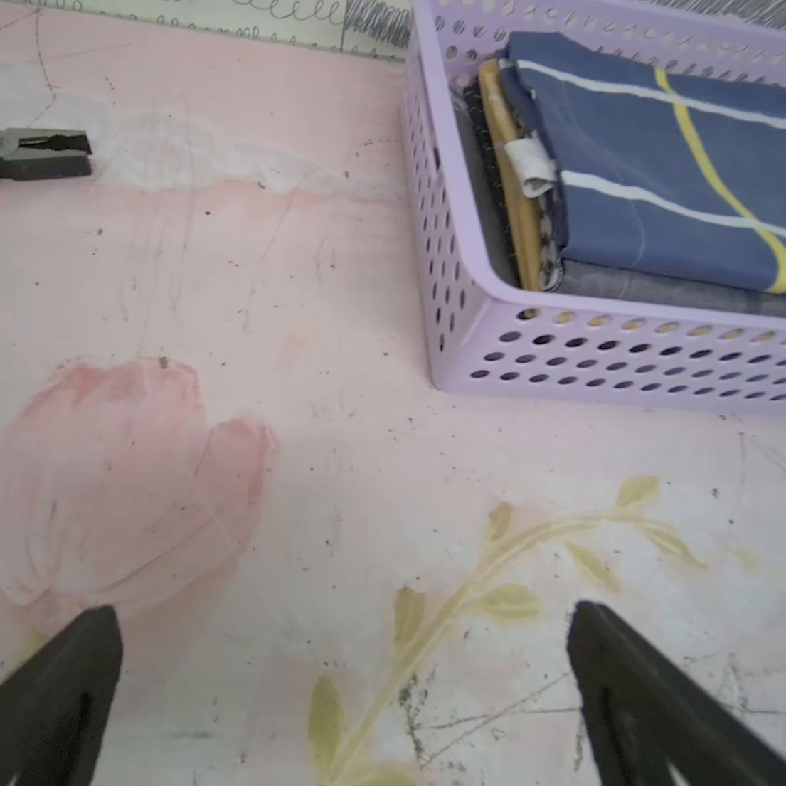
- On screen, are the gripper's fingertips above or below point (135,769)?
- above
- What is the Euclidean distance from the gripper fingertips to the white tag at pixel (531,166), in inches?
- roughly 8.4 in
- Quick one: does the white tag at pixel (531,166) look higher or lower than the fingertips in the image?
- higher
